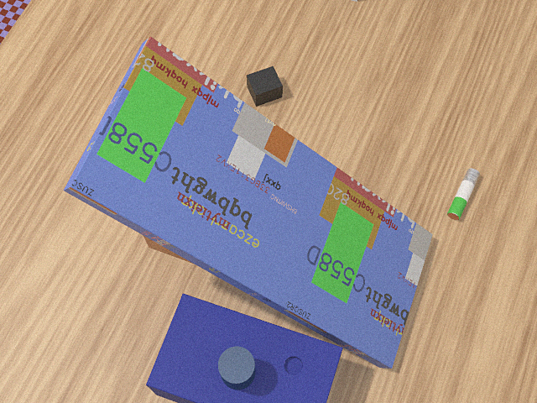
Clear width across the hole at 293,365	0.5 in
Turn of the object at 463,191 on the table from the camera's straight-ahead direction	28°
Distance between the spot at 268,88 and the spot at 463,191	7.0 in
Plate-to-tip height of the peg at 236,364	1.1 in
